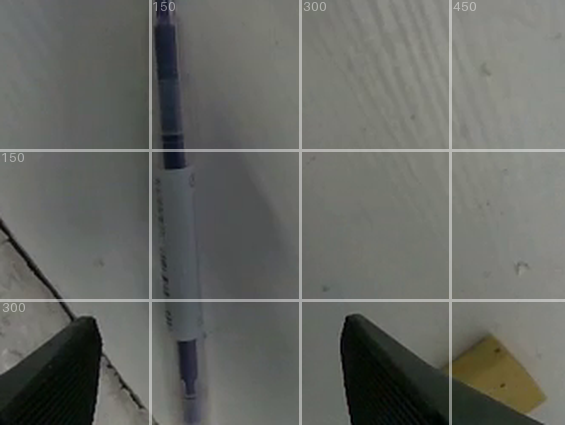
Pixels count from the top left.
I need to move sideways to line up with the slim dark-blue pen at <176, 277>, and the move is 0.012 metres left.
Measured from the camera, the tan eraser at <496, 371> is 0.186 metres away.
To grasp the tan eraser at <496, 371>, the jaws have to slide right.
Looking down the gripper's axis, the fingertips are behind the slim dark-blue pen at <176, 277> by 0.022 metres.
